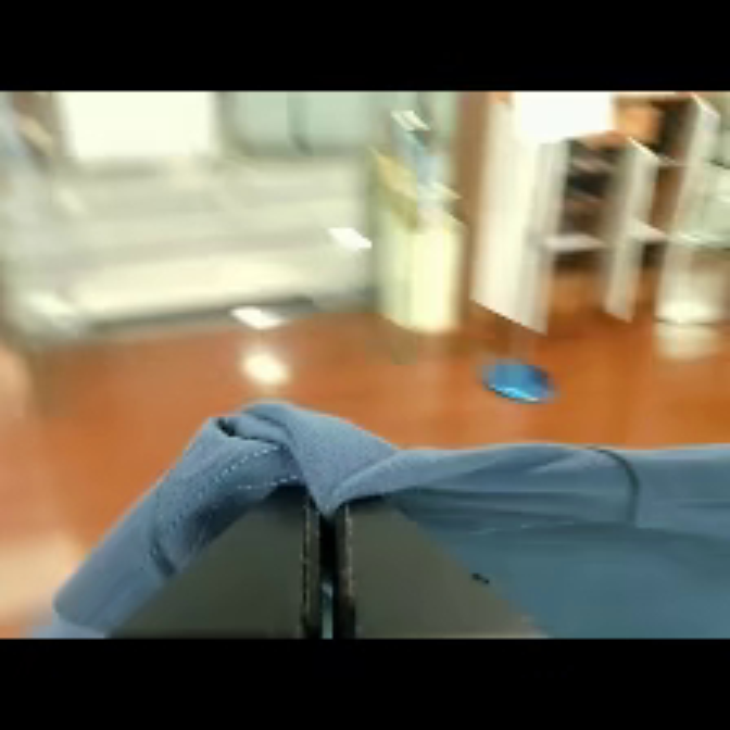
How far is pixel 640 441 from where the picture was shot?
1.231 metres
